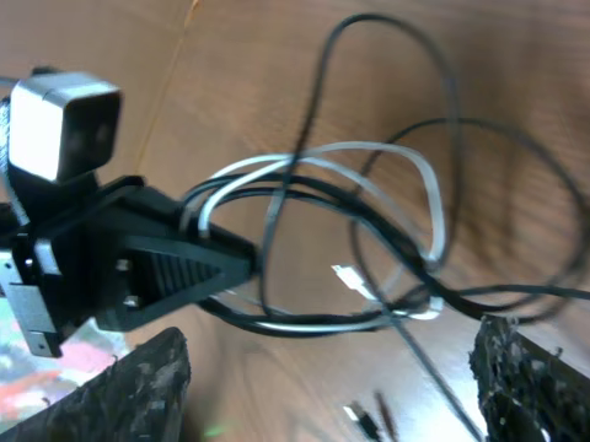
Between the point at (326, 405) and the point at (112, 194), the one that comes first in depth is the point at (112, 194).
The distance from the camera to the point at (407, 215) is 13.4 in.
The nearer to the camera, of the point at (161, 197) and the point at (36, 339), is the point at (36, 339).
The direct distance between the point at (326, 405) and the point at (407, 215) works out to 7.6 in.
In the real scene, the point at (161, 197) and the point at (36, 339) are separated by 3.5 in, point to point.
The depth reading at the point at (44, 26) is 29.0 in.
